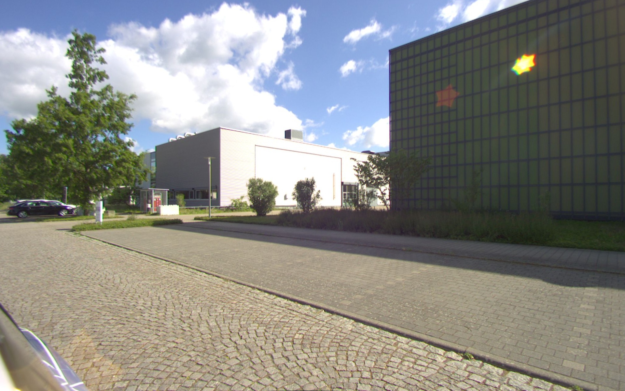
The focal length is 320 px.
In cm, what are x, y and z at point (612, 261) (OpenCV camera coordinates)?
(594, 127, 632)

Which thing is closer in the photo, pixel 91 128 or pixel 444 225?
pixel 444 225

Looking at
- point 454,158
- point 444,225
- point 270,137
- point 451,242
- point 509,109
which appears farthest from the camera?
point 270,137

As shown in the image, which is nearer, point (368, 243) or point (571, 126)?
point (368, 243)

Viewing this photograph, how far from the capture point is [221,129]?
112 ft

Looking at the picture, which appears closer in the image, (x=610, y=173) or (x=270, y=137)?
(x=610, y=173)

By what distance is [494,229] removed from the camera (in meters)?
9.86

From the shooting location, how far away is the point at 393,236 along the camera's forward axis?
1078cm

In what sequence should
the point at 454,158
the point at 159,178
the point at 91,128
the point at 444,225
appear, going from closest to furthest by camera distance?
the point at 444,225 → the point at 454,158 → the point at 91,128 → the point at 159,178

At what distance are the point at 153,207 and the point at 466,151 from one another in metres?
25.8

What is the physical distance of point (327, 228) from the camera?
14256 mm

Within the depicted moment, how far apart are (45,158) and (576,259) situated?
1151 inches

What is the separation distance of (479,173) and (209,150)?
93.6 feet

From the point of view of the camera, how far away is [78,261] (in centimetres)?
759

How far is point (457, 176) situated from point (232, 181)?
23.8 meters

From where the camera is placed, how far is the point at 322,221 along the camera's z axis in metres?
14.6

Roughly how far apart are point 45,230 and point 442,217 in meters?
18.0

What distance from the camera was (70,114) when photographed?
70.5 feet

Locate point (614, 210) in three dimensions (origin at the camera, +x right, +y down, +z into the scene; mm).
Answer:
(12401, 638, 13110)

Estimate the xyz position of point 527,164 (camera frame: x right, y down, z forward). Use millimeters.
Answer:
(10283, -1368, 15167)

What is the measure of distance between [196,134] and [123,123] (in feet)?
44.2

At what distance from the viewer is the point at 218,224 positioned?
1702 cm

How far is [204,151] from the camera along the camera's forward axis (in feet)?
118
